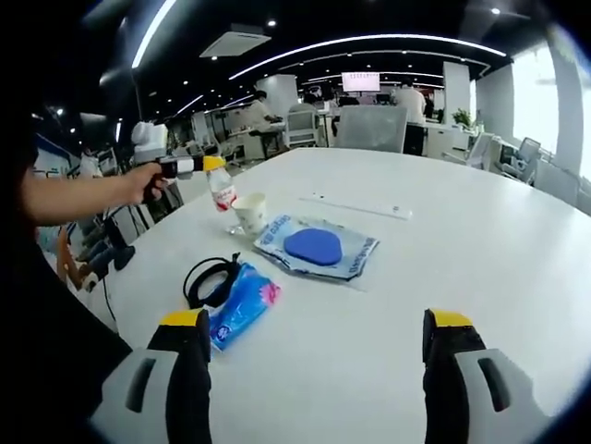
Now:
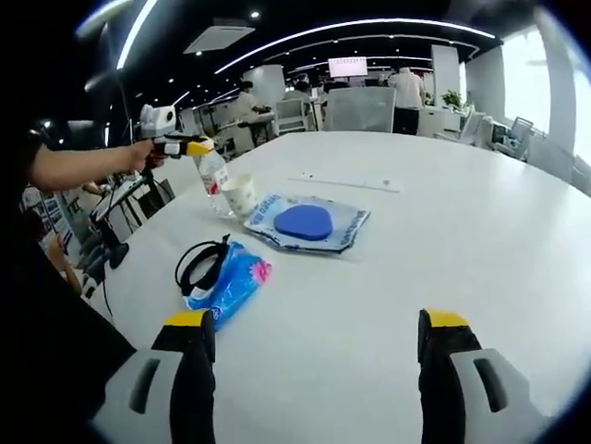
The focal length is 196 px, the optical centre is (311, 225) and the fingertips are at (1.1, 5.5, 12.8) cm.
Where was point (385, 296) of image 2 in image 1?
[389, 325]
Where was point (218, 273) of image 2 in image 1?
[228, 293]
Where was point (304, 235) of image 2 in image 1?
[314, 260]
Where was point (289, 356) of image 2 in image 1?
[294, 377]
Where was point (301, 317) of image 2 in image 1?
[308, 341]
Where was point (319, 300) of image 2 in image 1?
[327, 325]
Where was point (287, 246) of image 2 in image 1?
[297, 270]
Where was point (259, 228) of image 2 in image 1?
[269, 248]
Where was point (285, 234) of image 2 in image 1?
[295, 257]
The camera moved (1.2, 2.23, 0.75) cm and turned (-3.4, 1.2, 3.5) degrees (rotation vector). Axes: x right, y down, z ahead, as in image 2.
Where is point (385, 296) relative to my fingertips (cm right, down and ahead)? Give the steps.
Match in image 1: (389, 325)
Lens distortion: too large to triangulate
Depth by eye ≈ 22.0 cm
Right of the camera ≈ 9.2 cm
Down from the camera ≈ 8.8 cm
Offset = (right, down, depth) - fingertips = (9.2, 8.8, 22.0) - (1.1, 5.5, 12.8) = (8.1, 3.3, 9.2) cm
Between the fingers? no
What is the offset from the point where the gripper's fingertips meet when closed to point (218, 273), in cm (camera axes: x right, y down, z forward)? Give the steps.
Match in image 1: (228, 293)
Lens distortion: too large to triangulate
Depth by eye ≈ 25.5 cm
Right of the camera ≈ -13.4 cm
Down from the camera ≈ 7.0 cm
Offset = (right, down, depth) - fingertips = (-13.4, 7.0, 25.5) - (1.1, 5.5, 12.8) = (-14.5, 1.5, 12.7) cm
Between the fingers? no
